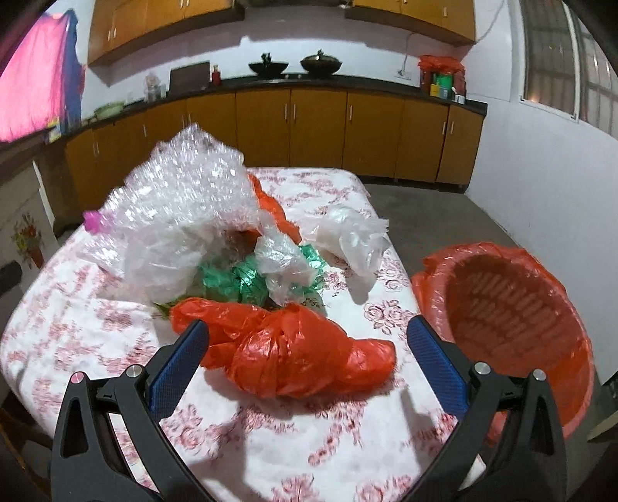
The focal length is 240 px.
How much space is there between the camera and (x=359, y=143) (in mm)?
1540

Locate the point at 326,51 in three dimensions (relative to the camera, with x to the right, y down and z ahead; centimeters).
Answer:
(14.9, -171.6, 150.1)

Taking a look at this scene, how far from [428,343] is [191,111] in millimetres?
1836

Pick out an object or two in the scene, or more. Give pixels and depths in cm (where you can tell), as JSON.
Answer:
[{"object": "bubble wrap", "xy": [185, 182], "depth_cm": 18.1}, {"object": "orange plastic bag", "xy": [294, 348], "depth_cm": 11.4}, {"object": "lined orange basket", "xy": [514, 309]}]

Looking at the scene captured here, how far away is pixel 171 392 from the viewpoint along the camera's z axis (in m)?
0.066

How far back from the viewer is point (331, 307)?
19.8 cm

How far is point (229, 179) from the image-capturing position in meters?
0.189

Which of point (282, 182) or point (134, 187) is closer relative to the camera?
point (134, 187)

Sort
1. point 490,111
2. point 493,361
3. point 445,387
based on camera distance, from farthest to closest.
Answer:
point 490,111
point 493,361
point 445,387

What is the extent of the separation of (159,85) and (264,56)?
104.8 centimetres

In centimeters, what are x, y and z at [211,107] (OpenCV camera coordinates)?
(-66.9, -99.5, 132.7)

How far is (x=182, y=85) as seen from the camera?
154.0 centimetres

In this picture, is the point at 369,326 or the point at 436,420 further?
the point at 369,326

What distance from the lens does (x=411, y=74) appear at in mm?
1585

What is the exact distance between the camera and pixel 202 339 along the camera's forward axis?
9.9cm

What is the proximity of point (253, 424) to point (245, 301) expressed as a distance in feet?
0.302

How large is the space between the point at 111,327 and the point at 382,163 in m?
1.793

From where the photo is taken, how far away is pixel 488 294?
286 mm
